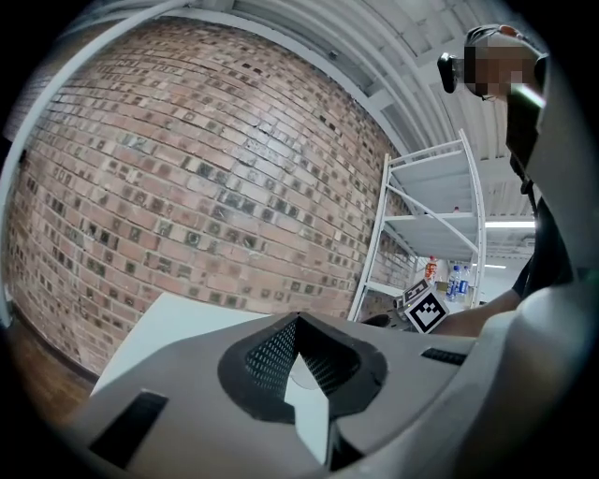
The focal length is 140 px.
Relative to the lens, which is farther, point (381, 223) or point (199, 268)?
point (381, 223)

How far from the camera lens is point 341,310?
2.376ft

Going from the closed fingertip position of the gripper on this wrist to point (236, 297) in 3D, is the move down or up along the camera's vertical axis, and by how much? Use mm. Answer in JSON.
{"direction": "down", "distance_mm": 181}

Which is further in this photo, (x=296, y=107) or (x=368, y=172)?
(x=368, y=172)

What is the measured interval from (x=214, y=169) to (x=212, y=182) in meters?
0.059

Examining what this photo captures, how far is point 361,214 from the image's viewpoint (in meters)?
0.843

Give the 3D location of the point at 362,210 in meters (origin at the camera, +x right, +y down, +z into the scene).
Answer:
(0.402, -0.172, 0.850)

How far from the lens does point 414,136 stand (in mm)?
981

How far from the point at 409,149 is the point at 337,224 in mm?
1362

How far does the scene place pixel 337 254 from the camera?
0.731m

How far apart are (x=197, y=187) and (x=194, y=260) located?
0.914ft

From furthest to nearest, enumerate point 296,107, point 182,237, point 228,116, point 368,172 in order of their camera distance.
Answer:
point 368,172 → point 296,107 → point 228,116 → point 182,237

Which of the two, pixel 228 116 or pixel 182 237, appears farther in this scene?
pixel 228 116

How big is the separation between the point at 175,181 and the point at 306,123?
29.24 inches

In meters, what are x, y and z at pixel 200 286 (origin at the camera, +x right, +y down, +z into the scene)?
(-0.365, 0.185, 0.444)

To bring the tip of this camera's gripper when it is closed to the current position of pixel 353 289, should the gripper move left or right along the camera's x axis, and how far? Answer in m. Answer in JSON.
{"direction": "right", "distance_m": 0.309}

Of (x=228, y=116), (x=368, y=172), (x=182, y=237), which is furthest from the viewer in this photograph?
(x=368, y=172)

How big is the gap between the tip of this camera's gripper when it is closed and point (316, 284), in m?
0.584

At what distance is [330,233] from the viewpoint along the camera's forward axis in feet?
2.349

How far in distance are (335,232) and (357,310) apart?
518 millimetres

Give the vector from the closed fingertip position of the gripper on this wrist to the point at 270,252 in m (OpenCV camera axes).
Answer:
(-0.126, 0.010, 0.462)

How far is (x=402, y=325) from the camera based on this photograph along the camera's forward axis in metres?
0.169

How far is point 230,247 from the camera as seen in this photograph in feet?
1.655

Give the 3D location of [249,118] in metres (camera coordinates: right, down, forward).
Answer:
(-0.248, -0.587, 0.554)

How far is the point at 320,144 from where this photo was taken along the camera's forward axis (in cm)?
72.6

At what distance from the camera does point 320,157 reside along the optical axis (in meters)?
0.719

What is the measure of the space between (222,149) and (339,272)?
0.821 meters
